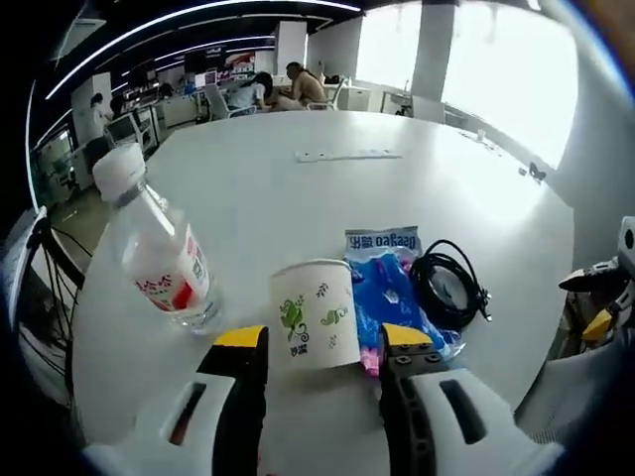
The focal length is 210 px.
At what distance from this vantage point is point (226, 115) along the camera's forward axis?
1.662 metres

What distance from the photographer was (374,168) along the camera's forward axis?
0.442 meters

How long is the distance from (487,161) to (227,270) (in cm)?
108.4

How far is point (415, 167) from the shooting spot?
1.562ft

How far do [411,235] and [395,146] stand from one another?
17.44 inches

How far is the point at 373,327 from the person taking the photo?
0.554 feet

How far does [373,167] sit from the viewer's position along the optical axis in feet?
1.460

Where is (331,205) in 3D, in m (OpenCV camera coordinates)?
(0.013, -0.048, 0.324)

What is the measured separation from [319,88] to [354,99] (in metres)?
0.951

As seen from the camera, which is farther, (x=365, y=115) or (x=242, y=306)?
(x=365, y=115)

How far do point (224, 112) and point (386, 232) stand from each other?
214.6 cm

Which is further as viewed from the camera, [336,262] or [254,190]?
[254,190]

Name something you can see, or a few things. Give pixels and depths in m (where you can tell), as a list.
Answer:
- round white table (327, 199): 0.335 m
- coiled black cable (448, 286)
- white paper cup (317, 314): 0.137 m
- clear water bottle (153, 248)
- white power strip (347, 155): 0.477 m

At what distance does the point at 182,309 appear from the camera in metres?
0.120

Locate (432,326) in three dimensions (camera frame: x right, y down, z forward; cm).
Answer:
(9.9, 8.3, 16.1)

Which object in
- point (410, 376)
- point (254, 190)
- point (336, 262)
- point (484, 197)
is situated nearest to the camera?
point (410, 376)

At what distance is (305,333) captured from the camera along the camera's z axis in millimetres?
132

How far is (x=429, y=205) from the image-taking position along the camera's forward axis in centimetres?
35.1
